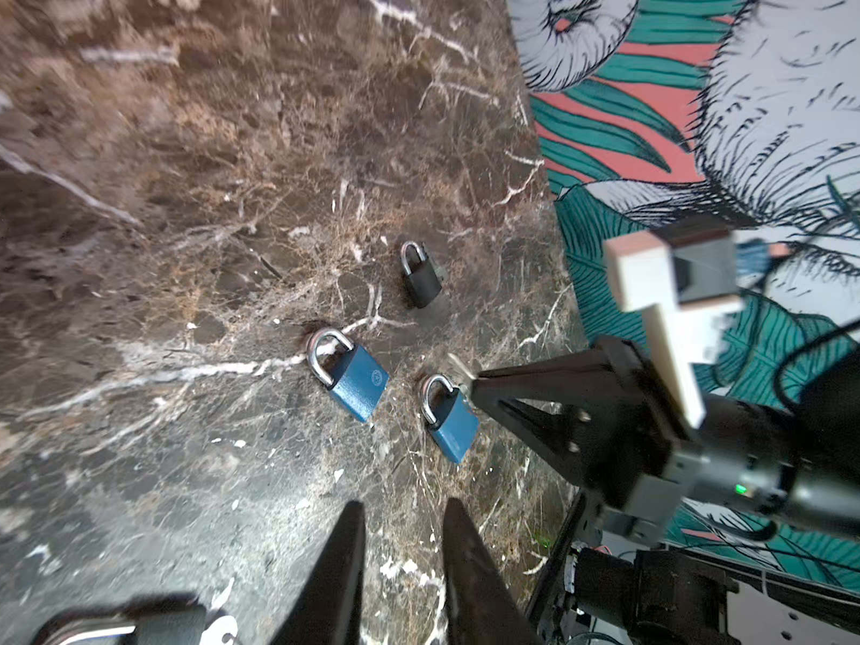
fingertips to the blue padlock at (357, 379) under 400mm? (yes/no)
yes
Along the approach direction, how far is the black padlock at (422, 280) past the fingertips?
approximately 215mm
To get my fingers lined up with the black padlock at (422, 280), which way and how far do I move sideways?
23mm to the right
